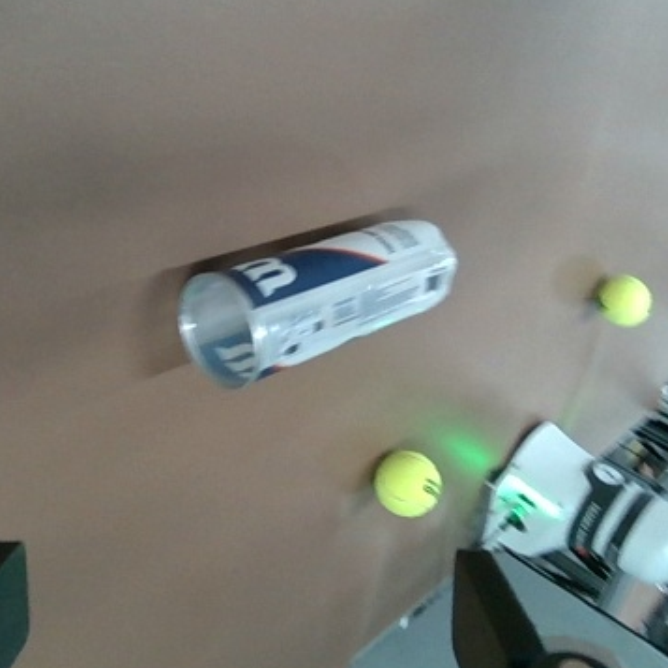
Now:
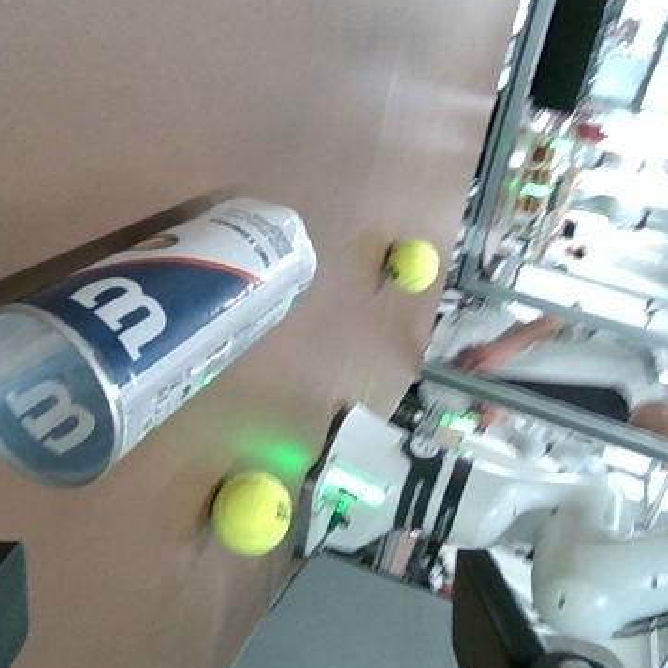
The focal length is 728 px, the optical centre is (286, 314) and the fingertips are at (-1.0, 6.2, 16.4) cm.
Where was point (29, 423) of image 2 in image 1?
[220, 350]
